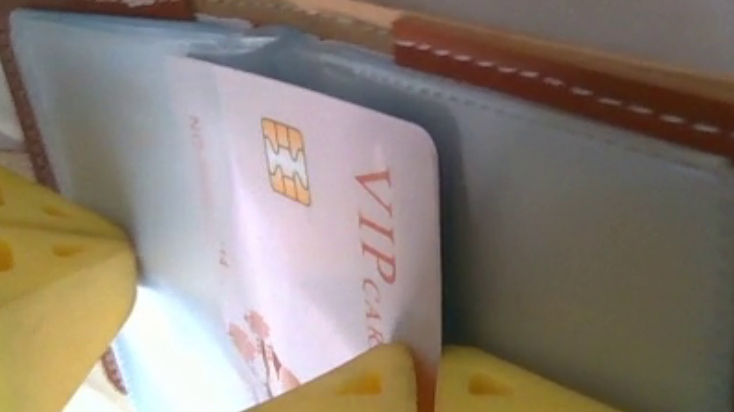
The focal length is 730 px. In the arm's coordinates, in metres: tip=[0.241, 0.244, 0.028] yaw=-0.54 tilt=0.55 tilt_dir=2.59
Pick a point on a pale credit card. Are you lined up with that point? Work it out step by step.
Pale credit card: pixel (318, 213)
Spot straight below the gripper: (462, 343)
Gap right in the picture ~ -0.021 m
Gap up in the picture ~ 0.017 m
Picture right, in the arm's axes = (cos(yaw), sin(yaw)) = (cos(-0.54), sin(-0.54)) = (0.858, -0.514)
Picture up, in the arm's axes = (-sin(yaw), cos(yaw)) = (0.514, 0.858)
Move = gap right * picture right + gap up * picture up = -0.021 * (0.858, -0.514) + 0.017 * (0.514, 0.858) = (-0.009, 0.025) m
Target = tip + move = (0.241, 0.244) + (-0.009, 0.025) = (0.232, 0.269) m
Length of the move = sqrt((-0.009)**2 + 0.025**2) = 0.027 m
Lined up (within 0.02 m)? 0.027 >= 0.02, so no
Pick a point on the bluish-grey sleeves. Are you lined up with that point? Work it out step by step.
Bluish-grey sleeves: pixel (84, 139)
Spot straight below the gripper: (462, 343)
Gap right in the picture ~ -0.080 m
Gap up in the picture ~ 0.009 m
Picture right, in the arm's axes = (cos(yaw), sin(yaw)) = (cos(-0.54), sin(-0.54)) = (0.858, -0.514)
Picture up, in the arm's axes = (-sin(yaw), cos(yaw)) = (0.514, 0.858)
Move = gap right * picture right + gap up * picture up = -0.080 * (0.858, -0.514) + 0.009 * (0.514, 0.858) = (-0.064, 0.049) m
Target = tip + move = (0.241, 0.244) + (-0.064, 0.049) = (0.177, 0.293) m
Length of the move = sqrt((-0.064)**2 + 0.049**2) = 0.081 m
Lined up (within 0.02 m)? 0.081 >= 0.02, so no
